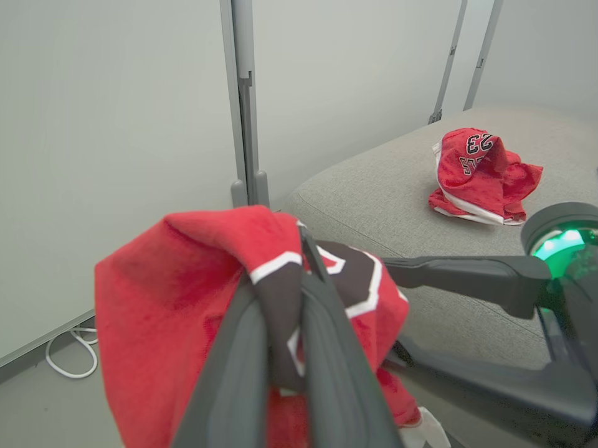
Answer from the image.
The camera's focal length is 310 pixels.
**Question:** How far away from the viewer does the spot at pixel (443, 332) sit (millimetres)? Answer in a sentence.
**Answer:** Seen from the camera, the spot at pixel (443, 332) lies at a depth of 385 mm.

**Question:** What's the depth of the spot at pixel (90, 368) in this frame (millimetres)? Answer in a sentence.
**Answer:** Measured from the camera, the spot at pixel (90, 368) is 637 mm away.

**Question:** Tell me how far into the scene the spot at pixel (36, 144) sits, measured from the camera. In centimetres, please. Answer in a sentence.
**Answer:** The spot at pixel (36, 144) appears at a camera distance of 46.3 cm.

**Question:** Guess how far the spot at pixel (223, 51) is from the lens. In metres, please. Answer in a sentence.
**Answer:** In this image, the depth of the spot at pixel (223, 51) is roughly 0.620 m.

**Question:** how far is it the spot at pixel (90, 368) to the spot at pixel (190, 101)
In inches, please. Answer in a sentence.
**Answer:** In the real scene, the spot at pixel (90, 368) and the spot at pixel (190, 101) are separated by 24.0 in, point to point.

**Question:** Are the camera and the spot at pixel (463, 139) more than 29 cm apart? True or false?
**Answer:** true

